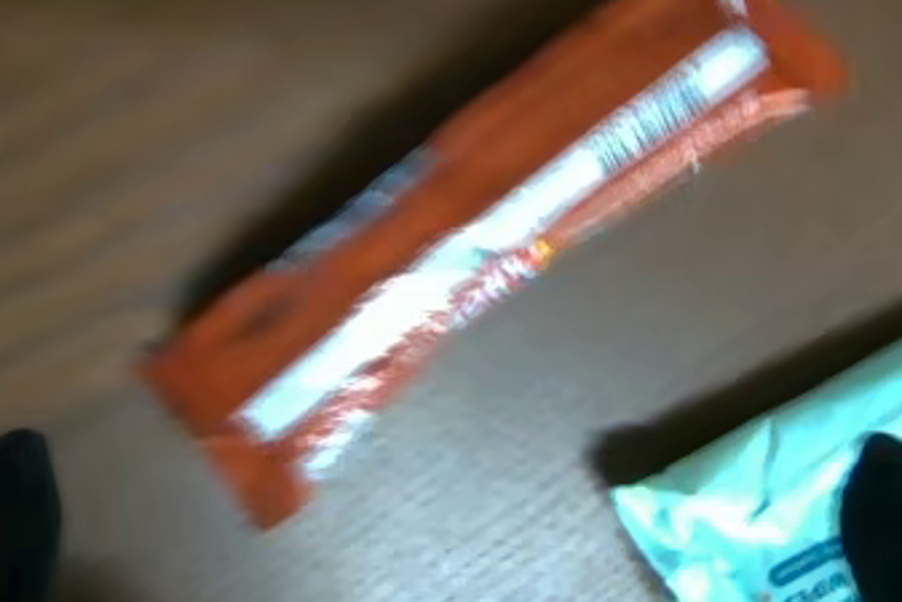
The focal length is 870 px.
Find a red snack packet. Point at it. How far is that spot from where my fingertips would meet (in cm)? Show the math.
Where the fingertips would meet: at (433, 482), depth ≈ 9.5 cm
Red snack packet: at (689, 62), depth ≈ 20.1 cm
Ahead = object depth - fingertip depth = 20.1 - 9.5 = 10.6 cm
Right of the fingertips ≈ 5.8 cm
Down from the fingertips ≈ -6.0 cm
Distance = √(ahead² + right² + down²) = √(10.6² + 5.8² + (-6.0)²) = 13.5 cm
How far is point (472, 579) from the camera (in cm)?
22.5
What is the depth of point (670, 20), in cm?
20.3
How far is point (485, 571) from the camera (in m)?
0.226
